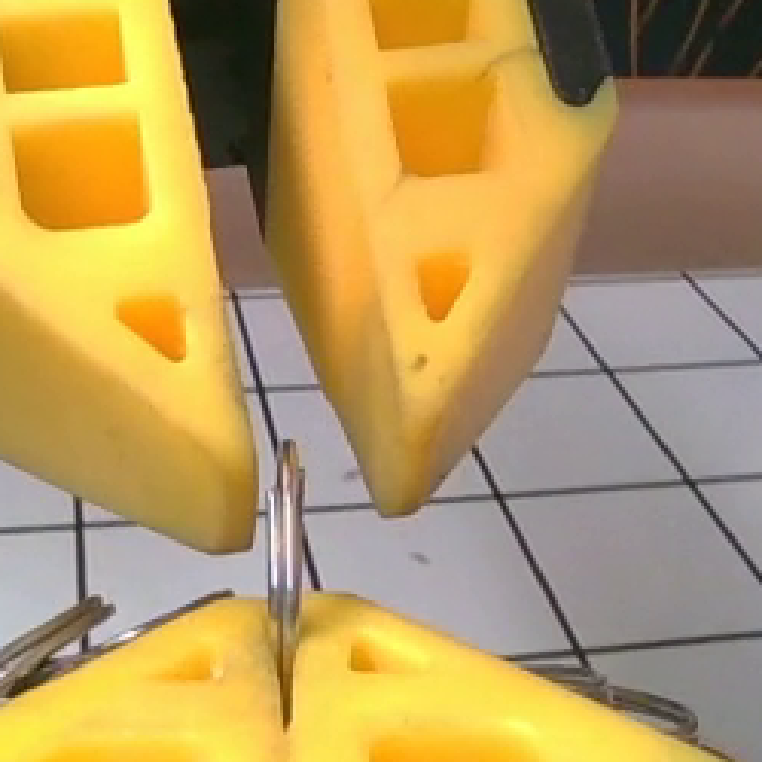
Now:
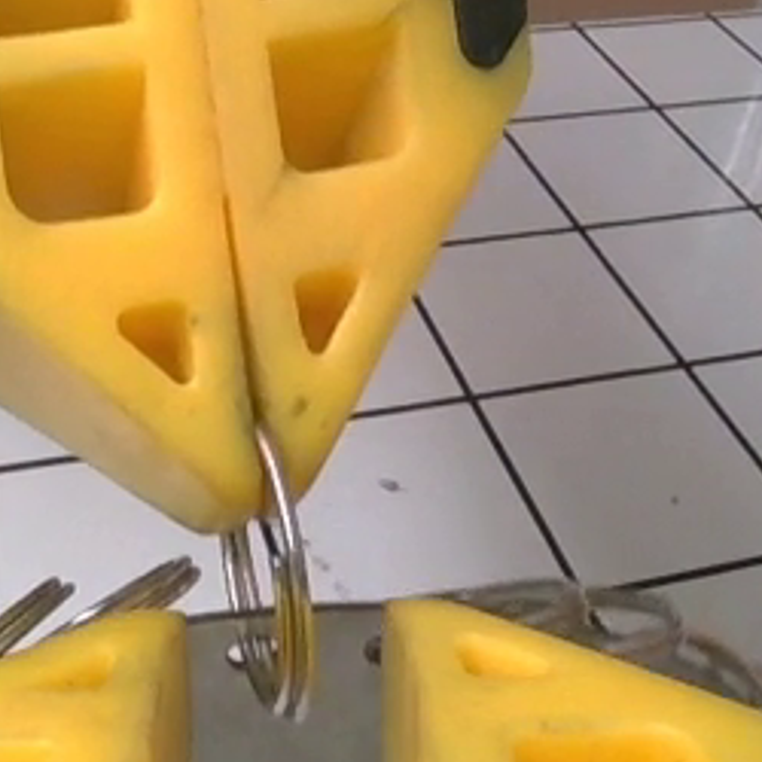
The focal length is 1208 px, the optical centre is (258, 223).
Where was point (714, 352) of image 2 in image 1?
out of view
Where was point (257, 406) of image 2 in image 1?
moved
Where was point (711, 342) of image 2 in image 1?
out of view
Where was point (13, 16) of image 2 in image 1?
moved
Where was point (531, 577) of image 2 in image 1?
out of view
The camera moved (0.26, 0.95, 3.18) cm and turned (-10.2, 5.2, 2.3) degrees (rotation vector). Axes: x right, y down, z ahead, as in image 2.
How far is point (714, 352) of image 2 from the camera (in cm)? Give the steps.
In image 1: out of view, so can't triangulate
Depth ≈ 52.8 cm
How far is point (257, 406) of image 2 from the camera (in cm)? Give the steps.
In image 1: it moved, so can't triangulate
Depth ≈ 8.7 cm
